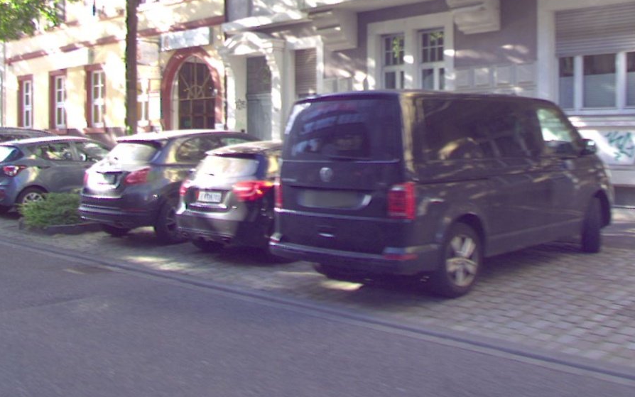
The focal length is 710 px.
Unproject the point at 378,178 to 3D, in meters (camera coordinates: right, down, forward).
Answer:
(0.55, -0.17, 6.25)

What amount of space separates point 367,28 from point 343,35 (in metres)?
0.56

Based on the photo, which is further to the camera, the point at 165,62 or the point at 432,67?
the point at 165,62

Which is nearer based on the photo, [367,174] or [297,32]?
[367,174]

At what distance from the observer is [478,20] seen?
42.5 feet

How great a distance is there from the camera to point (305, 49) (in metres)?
16.9

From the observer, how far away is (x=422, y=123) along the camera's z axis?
625cm

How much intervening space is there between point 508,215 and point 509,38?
22.4 ft

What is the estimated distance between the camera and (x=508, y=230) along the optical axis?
7.15m

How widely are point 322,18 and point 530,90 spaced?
197 inches

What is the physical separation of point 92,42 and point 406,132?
20.4m

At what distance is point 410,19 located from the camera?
14.6 m

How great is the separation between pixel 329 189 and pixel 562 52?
25.3 ft

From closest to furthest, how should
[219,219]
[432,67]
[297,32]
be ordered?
[219,219] < [432,67] < [297,32]

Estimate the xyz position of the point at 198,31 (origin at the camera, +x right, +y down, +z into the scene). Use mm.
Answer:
(-3336, -4559, 19830)

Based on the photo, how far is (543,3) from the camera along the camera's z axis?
40.7ft

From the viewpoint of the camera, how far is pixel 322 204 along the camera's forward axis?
6.65 meters

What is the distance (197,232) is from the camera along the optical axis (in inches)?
345

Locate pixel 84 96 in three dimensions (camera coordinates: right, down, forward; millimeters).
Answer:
(-8001, -3416, 24726)

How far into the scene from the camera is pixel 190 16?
2013 centimetres

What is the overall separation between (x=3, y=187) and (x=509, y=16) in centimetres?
1000

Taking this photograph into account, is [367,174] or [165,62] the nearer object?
[367,174]

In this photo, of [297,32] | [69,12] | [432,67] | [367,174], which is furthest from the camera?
[69,12]
